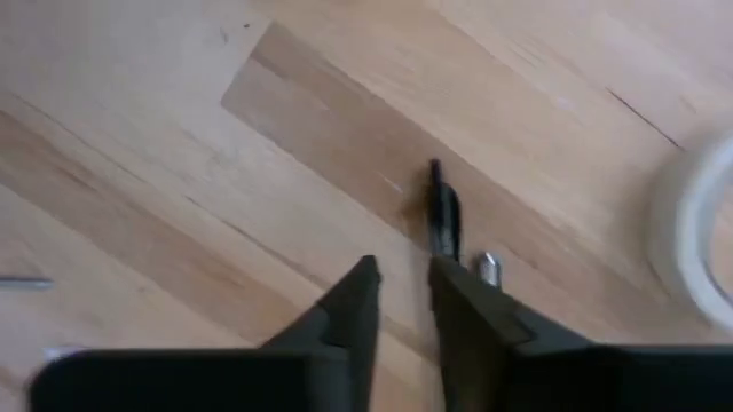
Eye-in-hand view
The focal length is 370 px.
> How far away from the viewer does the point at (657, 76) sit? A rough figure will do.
0.16 metres
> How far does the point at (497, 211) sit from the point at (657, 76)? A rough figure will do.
0.09 metres
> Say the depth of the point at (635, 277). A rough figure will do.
0.18 metres
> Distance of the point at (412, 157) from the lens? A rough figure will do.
0.17 metres
